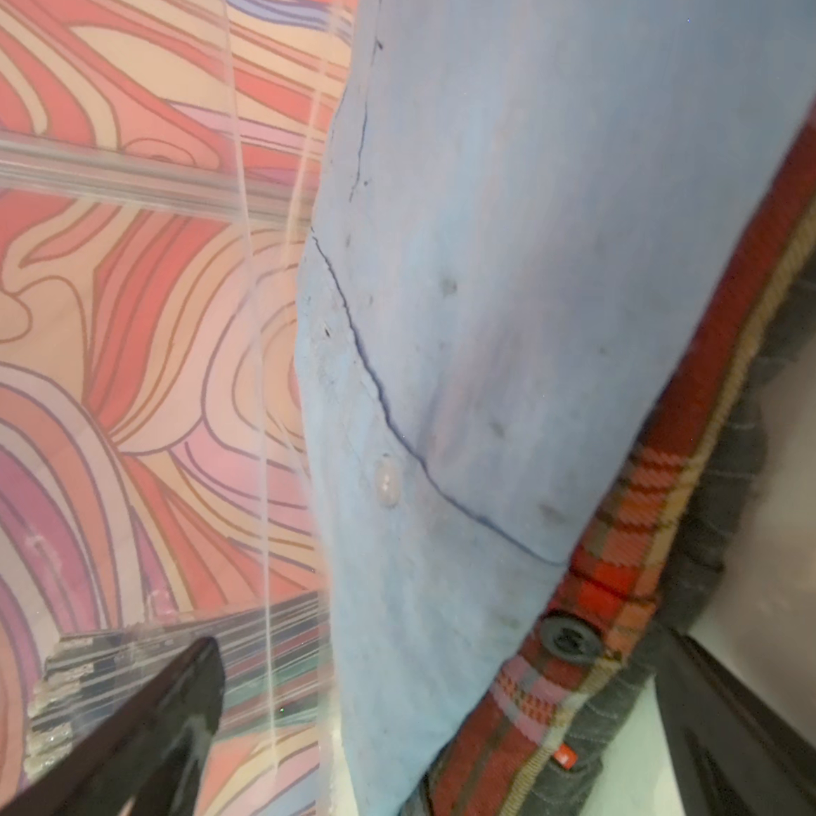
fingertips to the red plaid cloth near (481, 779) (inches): 2
